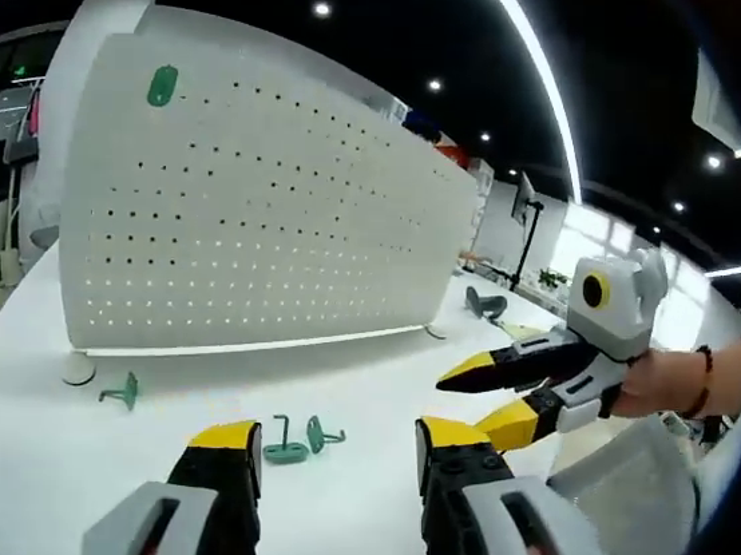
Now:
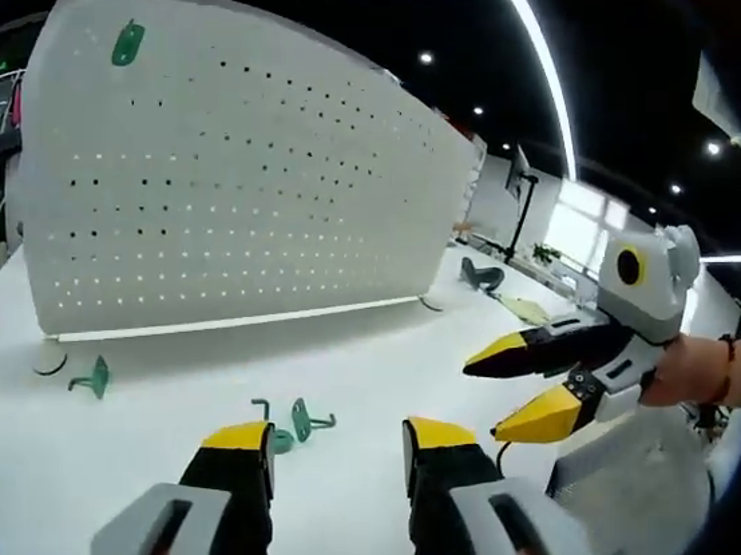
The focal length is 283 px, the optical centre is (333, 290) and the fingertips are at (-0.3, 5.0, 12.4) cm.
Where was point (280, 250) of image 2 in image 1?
[295, 282]
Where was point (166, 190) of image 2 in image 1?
[191, 224]
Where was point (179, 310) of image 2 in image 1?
[203, 334]
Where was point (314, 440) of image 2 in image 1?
[326, 453]
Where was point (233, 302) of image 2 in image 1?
[253, 328]
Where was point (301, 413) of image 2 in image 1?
[315, 429]
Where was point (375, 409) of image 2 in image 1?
[380, 426]
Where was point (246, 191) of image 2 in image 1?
[265, 227]
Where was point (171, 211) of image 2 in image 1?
[195, 244]
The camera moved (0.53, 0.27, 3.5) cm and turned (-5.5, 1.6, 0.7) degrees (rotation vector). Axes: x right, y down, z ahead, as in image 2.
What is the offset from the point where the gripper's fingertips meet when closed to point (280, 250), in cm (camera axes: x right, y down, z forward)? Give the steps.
Match in image 1: (295, 282)
Lens distortion: small
With the camera's turn undone = (295, 282) rotated by (5.5, -1.6, -0.7) degrees = (286, 255)
Shift in x = 286 - 280 = 6 px, too small to triangulate
Estimated depth ≈ 35.0 cm
Right of the camera ≈ -6.7 cm
Down from the camera ≈ -5.0 cm
From the fingertips = (right, down, depth) - fingertips = (-6.7, -5.0, 35.0) - (-0.3, 5.0, 12.4) = (-6.4, -10.0, 22.6) cm
Between the fingers? no
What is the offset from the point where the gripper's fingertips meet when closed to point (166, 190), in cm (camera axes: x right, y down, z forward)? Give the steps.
Match in image 1: (191, 224)
Lens distortion: too large to triangulate
Estimated depth ≈ 23.1 cm
Right of the camera ≈ -16.4 cm
Down from the camera ≈ -9.8 cm
From the fingertips = (right, down, depth) - fingertips = (-16.4, -9.8, 23.1) - (-0.3, 5.0, 12.4) = (-16.1, -14.8, 10.7) cm
Between the fingers? no
